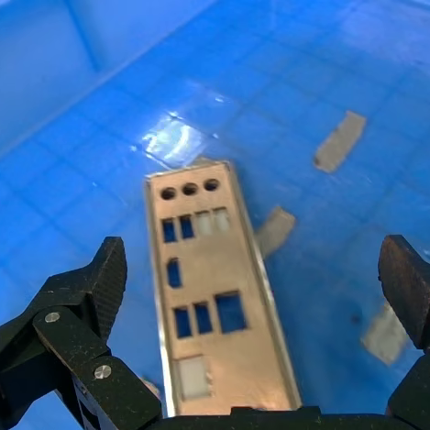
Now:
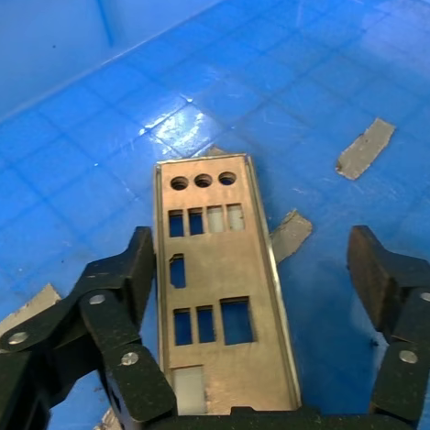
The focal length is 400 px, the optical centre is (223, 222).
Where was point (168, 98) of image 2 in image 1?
[154, 115]
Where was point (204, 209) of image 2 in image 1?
[193, 215]
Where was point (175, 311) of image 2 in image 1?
[174, 309]
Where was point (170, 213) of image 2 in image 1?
[163, 221]
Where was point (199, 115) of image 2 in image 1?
[184, 128]
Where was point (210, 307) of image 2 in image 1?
[205, 303]
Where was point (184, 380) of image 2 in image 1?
[187, 368]
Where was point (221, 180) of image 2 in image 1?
[206, 187]
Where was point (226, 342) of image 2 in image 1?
[223, 331]
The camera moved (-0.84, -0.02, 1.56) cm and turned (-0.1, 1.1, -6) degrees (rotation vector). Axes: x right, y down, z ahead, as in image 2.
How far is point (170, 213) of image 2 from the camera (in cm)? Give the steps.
In image 1: (163, 221)
Lens distortion: small
With the camera's turn undone = (163, 221) rotated by (0.1, -1.1, 6) degrees = (156, 214)
Parallax in x = 156 - 170 = -14 px
Pixels from centre = 156 - 223 = -67 px
Depth = (focal length × move right - pixels from centre × move ahead) / parallax = (400 × (-0.84) - (-67) × 1.56) / (-14) = (-336 - (-104.52)) / (-14) = -231.48 / (-14) = 16.5 cm
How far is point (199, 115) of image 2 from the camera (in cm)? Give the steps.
In image 1: (184, 128)
Lens distortion: small
With the camera's turn undone = (184, 128) rotated by (0.1, -1.1, 6) degrees = (186, 123)
Parallax in x = 186 - 199 = -13 px
Pixels from centre = 186 - 223 = -37 px
Depth = (focal length × move right - pixels from centre × move ahead) / parallax = (400 × (-0.84) - (-37) × 1.56) / (-13) = (-336 - (-57.72)) / (-13) = -278.28 / (-13) = 21.4 cm
